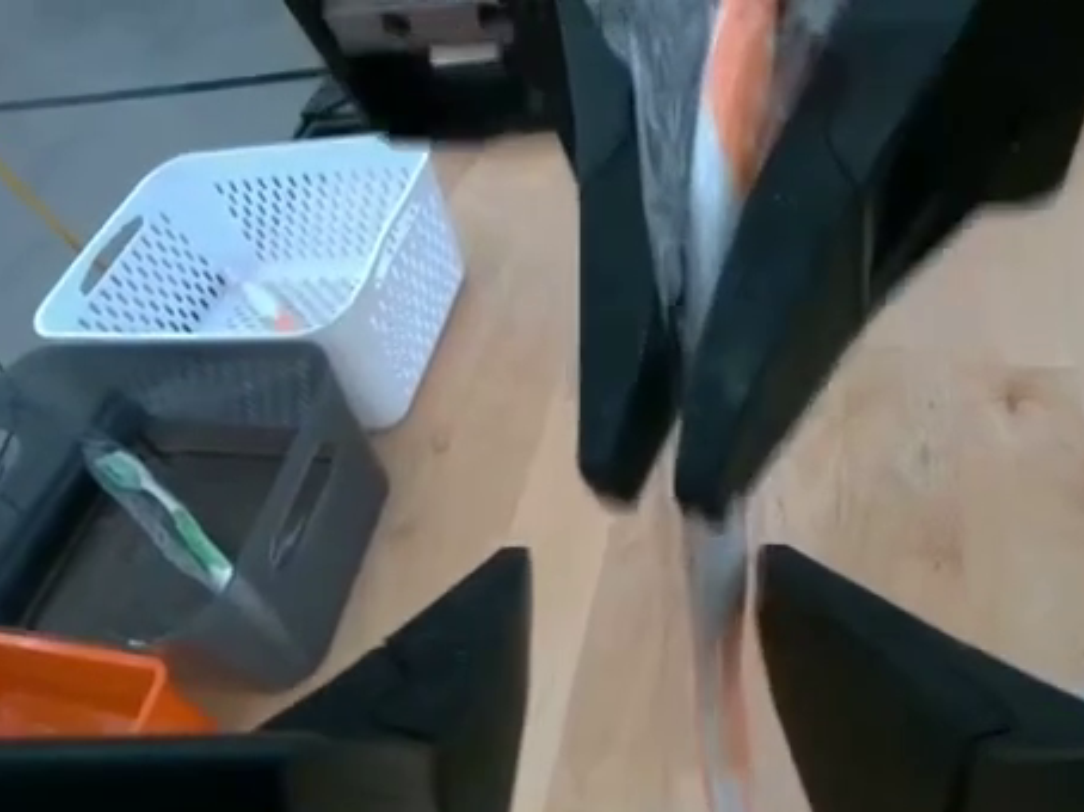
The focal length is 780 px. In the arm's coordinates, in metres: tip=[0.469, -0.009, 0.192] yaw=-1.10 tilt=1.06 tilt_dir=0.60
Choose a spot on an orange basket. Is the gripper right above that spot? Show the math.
Orange basket: pixel (44, 689)
Spot straight below the gripper: (639, 572)
Offset right in the image ≈ -0.287 m
Offset up in the image ≈ 0.074 m (measured in the arm's xy plane; from this camera angle, the point appears below the landing spot)
Image right, in the arm's axes = (cos(yaw), sin(yaw)) = (cos(-1.10), sin(-1.10)) = (0.454, -0.891)
Image up, in the arm's axes = (-sin(yaw), cos(yaw)) = (0.891, 0.454)
Move = offset right × image right + offset up × image up = -0.287 × (0.454, -0.891) + 0.074 × (0.891, 0.454) = (-0.064, 0.289) m
Target = tip + move = (0.469, -0.009) + (-0.064, 0.289) = (0.405, 0.280) m
Length of the move = √((-0.064)² + 0.289²) = 0.296 m
Lined up (within 0.02 m)? 0.296 ≥ 0.02, so no
